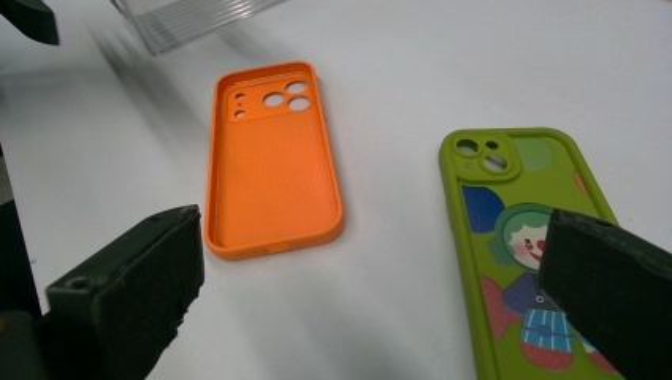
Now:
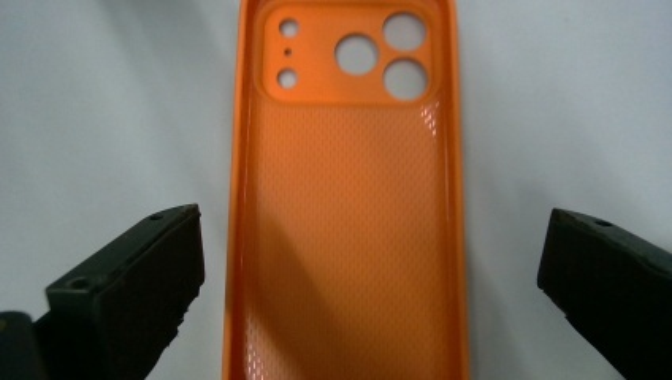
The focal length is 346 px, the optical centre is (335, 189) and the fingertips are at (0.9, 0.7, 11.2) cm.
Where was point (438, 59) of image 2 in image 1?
[312, 92]
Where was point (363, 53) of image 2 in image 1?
[277, 99]
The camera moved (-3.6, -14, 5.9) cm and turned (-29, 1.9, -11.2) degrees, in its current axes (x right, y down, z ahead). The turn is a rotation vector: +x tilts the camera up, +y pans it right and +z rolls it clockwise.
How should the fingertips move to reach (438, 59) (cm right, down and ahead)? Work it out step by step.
Match in image 1: (312, 92)
Lens distortion: small
With the camera's turn undone = (312, 92) rotated by (29, -1.9, 11.2) degrees = (338, -158)
Parallax in y = -158 - 59 = -217 px
Pixels from centre = -158 - 189 = -347 px
Depth = (focal length × move down - pixels from centre × move ahead) / parallax = (346 × (-14) - (-347) × 5.9) / (-217) = (-4844 - (-2047.3)) / (-217) = -2796.7 / (-217) = 12.9 cm
Right of the camera = (x - centre x) × depth / focal length = (438 - 335) × 12.9 / 346 = 3.8 cm
Down from the camera = (y - centre y) × depth / focal length = (59 - 189) × 12.9 / 346 = -4.8 cm
Offset = (right, down, depth) - fingertips = (3.8, -4.8, 12.9) - (0.9, 0.7, 11.2) = (2.9, -5.5, 1.7) cm
Between the fingers? no
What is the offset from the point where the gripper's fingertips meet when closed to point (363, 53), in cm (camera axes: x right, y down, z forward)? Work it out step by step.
Match in image 1: (277, 99)
Lens distortion: small
With the camera's turn undone = (277, 99) rotated by (29, -1.9, 11.2) degrees = (289, -157)
Parallax in y = -157 - 53 = -210 px
Pixels from centre = -157 - 189 = -346 px
Depth = (focal length × move down - pixels from centre × move ahead) / parallax = (346 × (-14) - (-346) × 5.9) / (-210) = (-4844 - (-2041.4)) / (-210) = -2802.6 / (-210) = 13.3 cm
Right of the camera = (x - centre x) × depth / focal length = (363 - 335) × 13.3 / 346 = 1.1 cm
Down from the camera = (y - centre y) × depth / focal length = (53 - 189) × 13.3 / 346 = -5.2 cm
Offset = (right, down, depth) - fingertips = (1.1, -5.2, 13.3) - (0.9, 0.7, 11.2) = (0.2, -5.9, 2.1) cm
Between the fingers? no
